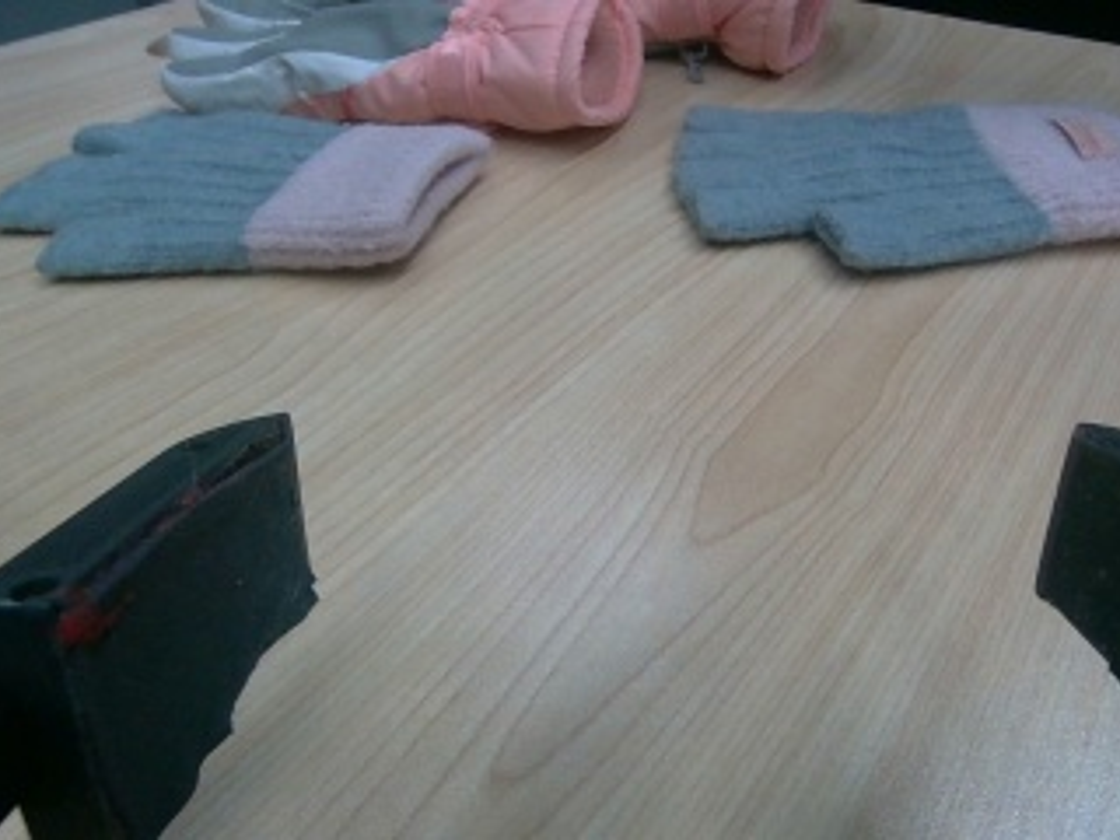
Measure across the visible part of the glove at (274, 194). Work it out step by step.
Actual span ≈ 15.6 cm
Edges: (1, 194), (460, 194)
Span in the image = 460 - 1 = 459 px
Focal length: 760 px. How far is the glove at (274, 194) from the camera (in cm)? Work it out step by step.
Distance from the camera = focal length · actual span / span in the image = 760 · 15.6 / 459 = 25.8 cm
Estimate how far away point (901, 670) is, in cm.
13.3
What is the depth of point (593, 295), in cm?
21.9
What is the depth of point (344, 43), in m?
0.292
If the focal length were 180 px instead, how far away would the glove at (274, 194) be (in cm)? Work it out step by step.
Distance from the camera = focal length · actual span / span in the image = 180 · 15.6 / 459 = 6.1 cm
